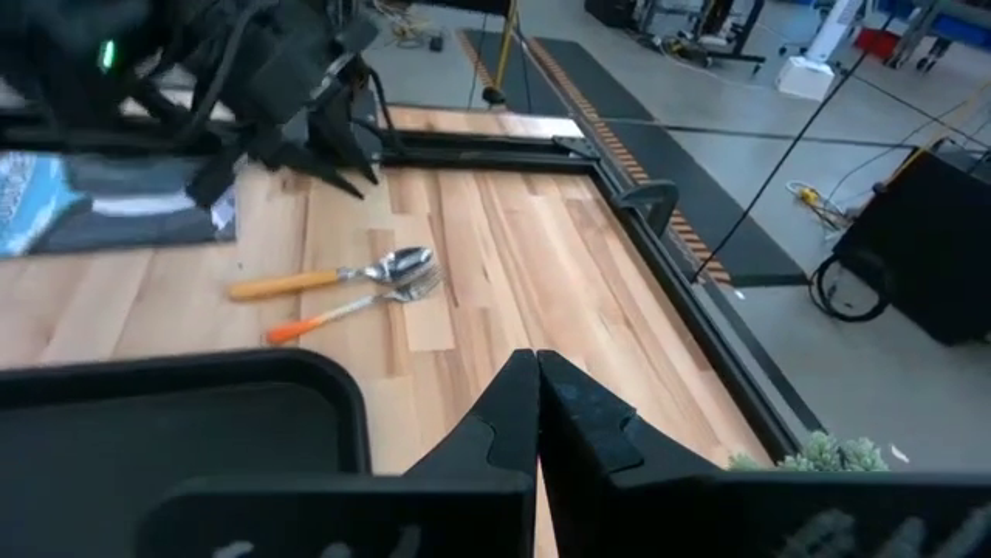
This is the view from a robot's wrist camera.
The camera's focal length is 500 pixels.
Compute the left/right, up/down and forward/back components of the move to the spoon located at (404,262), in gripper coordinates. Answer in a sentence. It's 98 mm to the left, 102 mm down and 381 mm forward.
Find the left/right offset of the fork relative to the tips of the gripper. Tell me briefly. Probably 91 mm to the left.
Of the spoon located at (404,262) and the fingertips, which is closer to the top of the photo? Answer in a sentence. The spoon located at (404,262) is closer to the top edge than the fingertips.
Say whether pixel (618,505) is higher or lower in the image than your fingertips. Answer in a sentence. In the image, pixel (618,505) appears lower than the fingertips.
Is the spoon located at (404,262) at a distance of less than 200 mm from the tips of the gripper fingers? No
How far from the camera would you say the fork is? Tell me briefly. That's 494 mm.
